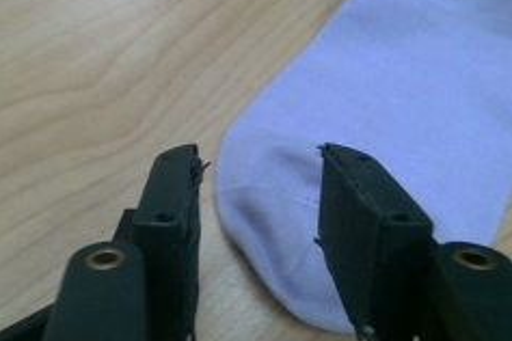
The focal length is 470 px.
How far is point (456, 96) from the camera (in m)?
0.16
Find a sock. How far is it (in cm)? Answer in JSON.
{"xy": [433, 74], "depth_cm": 16.7}
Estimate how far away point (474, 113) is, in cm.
15.8
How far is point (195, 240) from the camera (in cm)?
8.9
